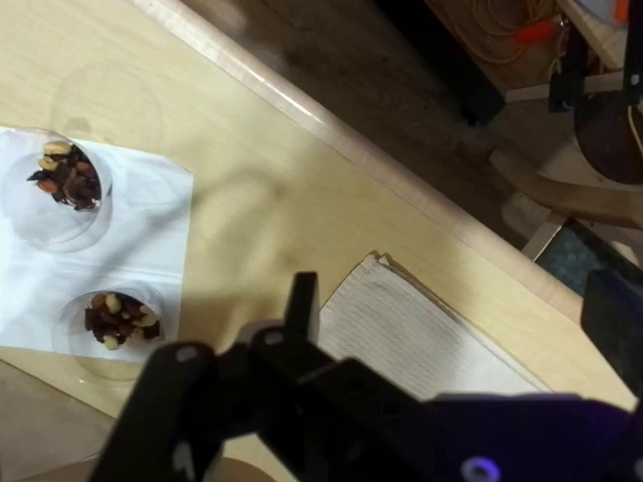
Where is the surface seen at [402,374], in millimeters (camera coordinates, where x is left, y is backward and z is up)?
(-86, -514, -142)

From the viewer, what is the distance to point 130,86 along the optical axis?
45.0 centimetres

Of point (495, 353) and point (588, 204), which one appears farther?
point (588, 204)

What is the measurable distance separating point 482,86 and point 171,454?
1285mm

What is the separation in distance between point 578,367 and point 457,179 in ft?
2.701

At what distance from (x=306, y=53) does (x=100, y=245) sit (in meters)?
0.873

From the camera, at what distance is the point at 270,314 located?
1.636 ft

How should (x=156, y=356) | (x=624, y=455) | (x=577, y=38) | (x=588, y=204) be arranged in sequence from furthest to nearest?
(x=588, y=204) → (x=577, y=38) → (x=156, y=356) → (x=624, y=455)

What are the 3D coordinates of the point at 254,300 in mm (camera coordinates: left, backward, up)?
(65, -493, -59)

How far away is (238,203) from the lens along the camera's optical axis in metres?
0.473

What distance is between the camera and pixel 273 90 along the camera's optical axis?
45.8 centimetres

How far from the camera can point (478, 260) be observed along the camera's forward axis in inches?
19.46

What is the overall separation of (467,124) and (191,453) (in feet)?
4.216

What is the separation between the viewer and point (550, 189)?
0.847 m

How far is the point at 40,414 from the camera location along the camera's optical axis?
1.648ft

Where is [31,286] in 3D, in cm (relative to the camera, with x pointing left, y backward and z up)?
(27.1, -48.7, -4.3)

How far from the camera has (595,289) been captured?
0.147 meters

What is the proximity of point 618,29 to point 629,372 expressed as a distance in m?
0.413

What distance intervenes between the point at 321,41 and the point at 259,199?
85.2 cm

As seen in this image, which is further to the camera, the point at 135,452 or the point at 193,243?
the point at 193,243

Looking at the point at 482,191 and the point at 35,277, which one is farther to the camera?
the point at 482,191

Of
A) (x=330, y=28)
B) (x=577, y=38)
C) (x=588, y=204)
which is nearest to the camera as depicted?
(x=577, y=38)

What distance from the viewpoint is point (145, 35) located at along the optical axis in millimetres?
441
